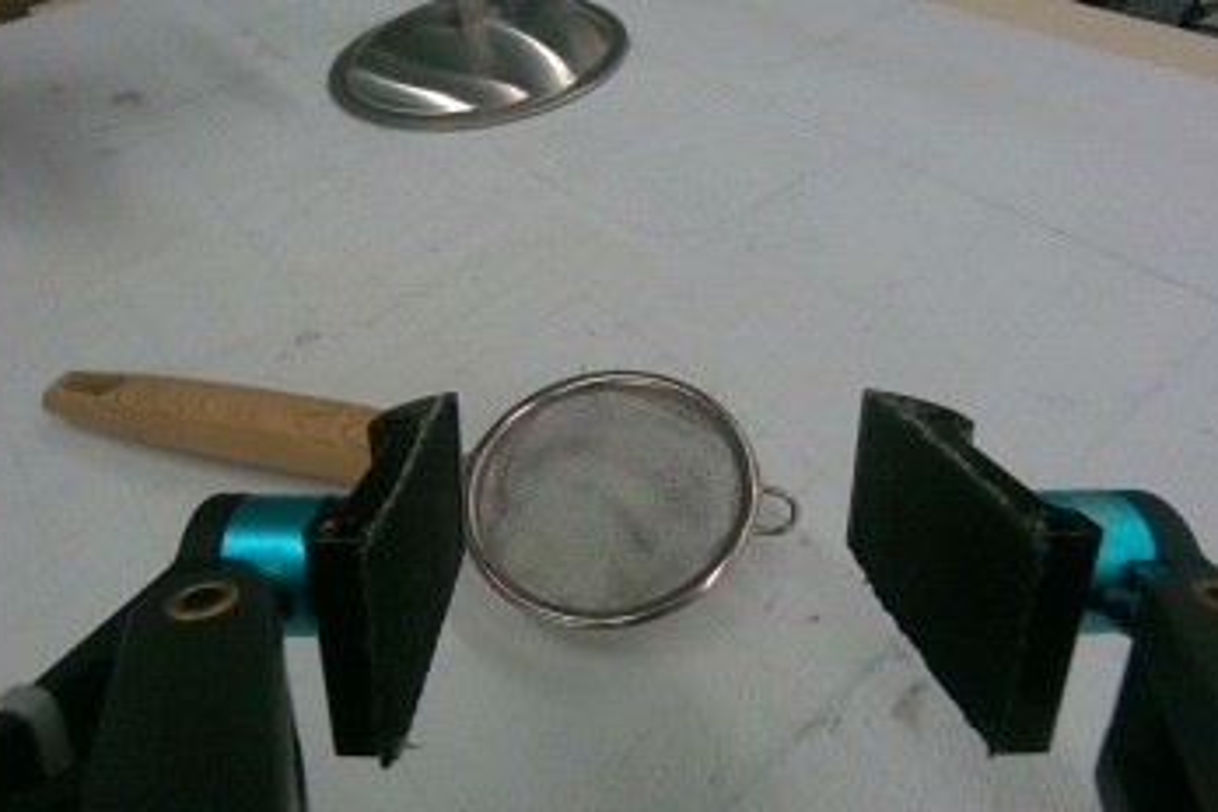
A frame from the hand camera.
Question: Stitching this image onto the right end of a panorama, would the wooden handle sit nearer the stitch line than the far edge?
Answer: Yes.

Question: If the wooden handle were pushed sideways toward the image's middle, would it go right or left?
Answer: Right.

